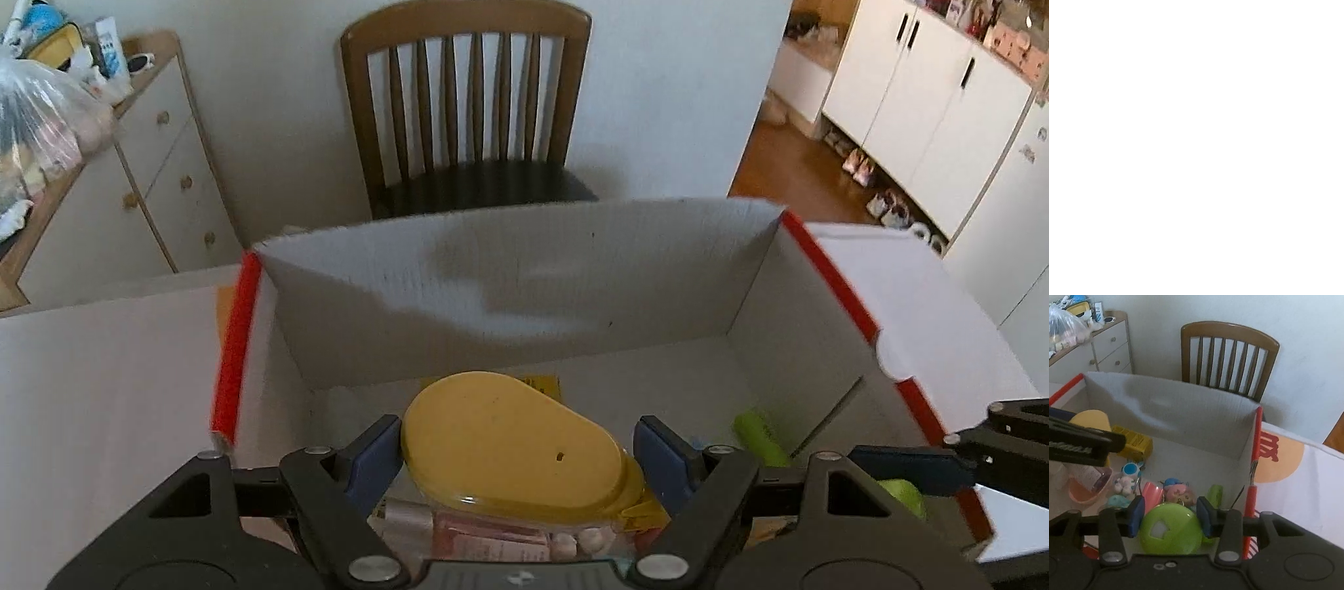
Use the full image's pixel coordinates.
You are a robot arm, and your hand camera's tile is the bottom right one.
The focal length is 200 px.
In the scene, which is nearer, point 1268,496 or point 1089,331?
point 1268,496

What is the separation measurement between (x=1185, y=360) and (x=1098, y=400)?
68.9cm

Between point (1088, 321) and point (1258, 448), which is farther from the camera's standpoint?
point (1088, 321)

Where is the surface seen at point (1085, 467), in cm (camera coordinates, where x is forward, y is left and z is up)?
(21.1, 13.4, -2.9)

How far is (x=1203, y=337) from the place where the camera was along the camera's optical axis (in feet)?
2.721

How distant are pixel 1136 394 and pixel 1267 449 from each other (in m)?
0.233

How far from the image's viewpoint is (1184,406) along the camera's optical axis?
0.881 feet

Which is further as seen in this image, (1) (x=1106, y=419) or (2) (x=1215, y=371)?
(2) (x=1215, y=371)

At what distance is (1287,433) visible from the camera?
14.09 inches

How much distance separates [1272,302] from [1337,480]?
764 mm

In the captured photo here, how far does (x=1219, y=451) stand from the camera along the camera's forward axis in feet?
0.996

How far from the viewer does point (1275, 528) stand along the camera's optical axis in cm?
7.3

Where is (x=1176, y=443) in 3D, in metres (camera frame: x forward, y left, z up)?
(0.315, 0.033, -0.001)

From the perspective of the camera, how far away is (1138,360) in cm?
102.8

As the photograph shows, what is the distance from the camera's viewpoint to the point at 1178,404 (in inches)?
10.56

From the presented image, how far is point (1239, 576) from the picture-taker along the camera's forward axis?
0.154ft

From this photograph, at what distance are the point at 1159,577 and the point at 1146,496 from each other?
18.0 cm

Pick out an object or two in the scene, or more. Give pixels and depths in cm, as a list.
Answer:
- green-capped jar [1170, 532]: 10.7 cm
